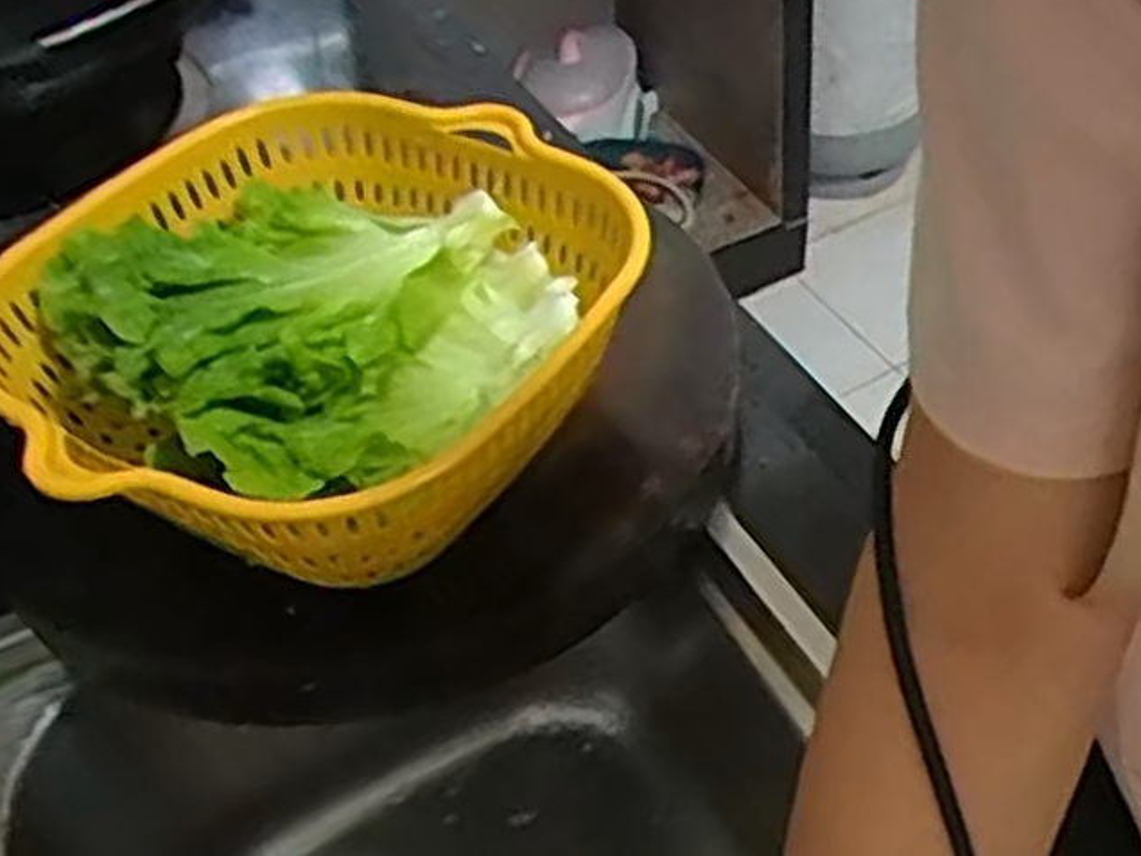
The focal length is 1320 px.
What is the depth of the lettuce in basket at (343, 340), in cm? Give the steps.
Edge pixels: (74, 398), (550, 264)
Real span ≈ 20.2 cm
Span in pixels = sqrt((550 - 74)^2 + (398 - 264)^2) = 495 px
Depth = focal length * real span / span in pixels = 1320 * 20.2 / 495 = 53.9 cm
